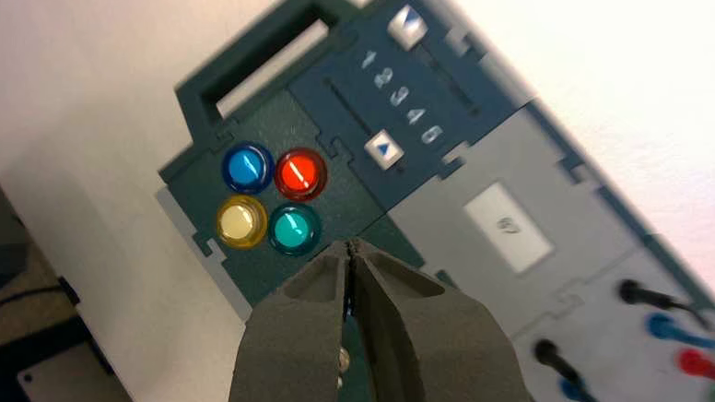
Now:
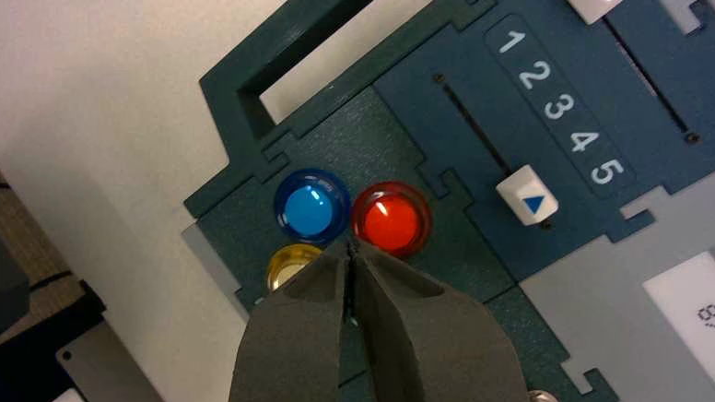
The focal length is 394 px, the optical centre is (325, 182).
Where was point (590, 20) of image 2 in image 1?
[406, 49]
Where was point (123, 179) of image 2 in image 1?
[106, 186]
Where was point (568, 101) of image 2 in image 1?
[405, 91]
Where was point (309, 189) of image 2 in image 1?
[245, 156]
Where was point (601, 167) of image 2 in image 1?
[429, 130]
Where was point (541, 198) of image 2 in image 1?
[387, 146]
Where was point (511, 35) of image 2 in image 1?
[369, 53]
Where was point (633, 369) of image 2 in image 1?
[466, 267]
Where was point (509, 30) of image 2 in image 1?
[367, 51]
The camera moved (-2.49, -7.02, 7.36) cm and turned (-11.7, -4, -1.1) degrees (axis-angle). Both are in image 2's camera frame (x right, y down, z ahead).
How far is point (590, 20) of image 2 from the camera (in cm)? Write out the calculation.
Same point in image 1: (406, 49)
Lens distortion: small
Without the rotation = (406, 49) rotated by (11.7, 4, 1.1) degrees = (448, -50)
Shift in x = 448 − 590 = -142 px
Pixels from centre = 448 − 325 = 123 px
Depth = (focal length × move right − pixels from centre × move ahead) / shift = (394 × (-2.49) − 123 × 7.36) / (-142) = (-981.06 − 905.28) / (-142) = -1886.34 / (-142) = 13.3 cm
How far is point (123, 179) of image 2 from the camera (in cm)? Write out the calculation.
Same point in image 1: (106, 186)
Lens distortion: small
Without the rotation = (106, 186) rotated by (11.7, 4, 1.1) degrees = (138, 102)
Shift in y = 102 − 179 = -77 px
Pixels from centre = 102 − 182 = -80 px
Depth = (focal length × move down − pixels from centre × move ahead) / shift = (394 × (-7.02) − (-80) × 7.36) / (-77) = (-2765.88 − (-588.8)) / (-77) = -2177.08 / (-77) = 28.3 cm
